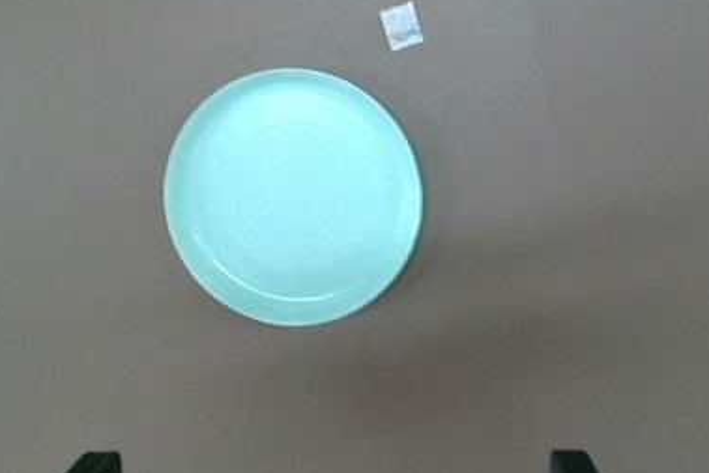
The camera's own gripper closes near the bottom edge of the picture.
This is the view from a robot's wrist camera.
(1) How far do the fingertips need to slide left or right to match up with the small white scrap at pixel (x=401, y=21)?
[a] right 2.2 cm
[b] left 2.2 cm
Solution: a
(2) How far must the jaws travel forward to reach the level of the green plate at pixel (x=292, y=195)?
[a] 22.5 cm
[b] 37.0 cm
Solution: b
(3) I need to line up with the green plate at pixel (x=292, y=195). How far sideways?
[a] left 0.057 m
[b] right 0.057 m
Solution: a
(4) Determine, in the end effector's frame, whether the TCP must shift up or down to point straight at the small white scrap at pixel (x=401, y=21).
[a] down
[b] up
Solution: b
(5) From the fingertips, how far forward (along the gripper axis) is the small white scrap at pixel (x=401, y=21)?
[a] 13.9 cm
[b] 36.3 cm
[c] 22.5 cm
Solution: b
